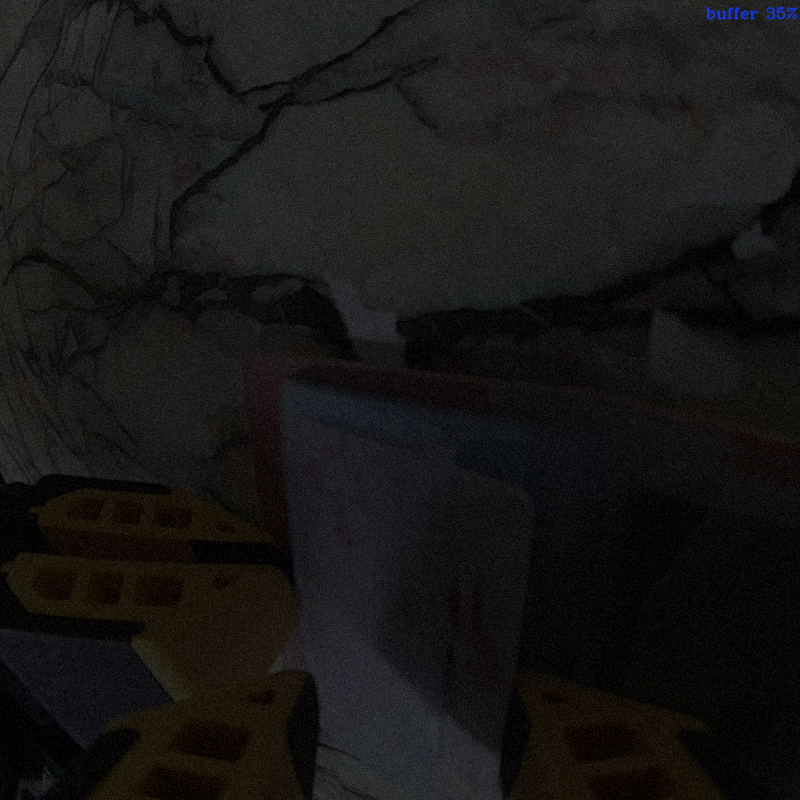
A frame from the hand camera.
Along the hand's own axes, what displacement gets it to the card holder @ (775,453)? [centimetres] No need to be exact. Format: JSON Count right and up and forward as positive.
{"right_cm": 5, "up_cm": 4, "forward_cm": 0}
